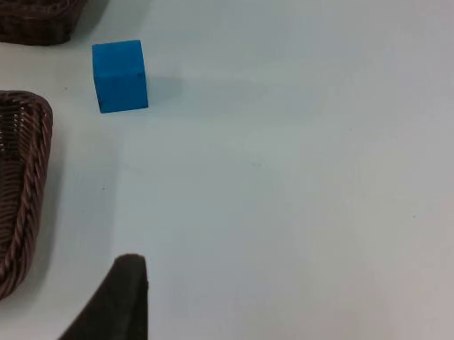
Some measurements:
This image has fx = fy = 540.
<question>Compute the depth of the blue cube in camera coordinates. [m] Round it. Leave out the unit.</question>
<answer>0.50</answer>
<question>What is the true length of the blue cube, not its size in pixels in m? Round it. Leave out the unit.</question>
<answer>0.07</answer>
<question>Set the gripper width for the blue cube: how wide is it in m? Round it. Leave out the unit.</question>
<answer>0.05</answer>
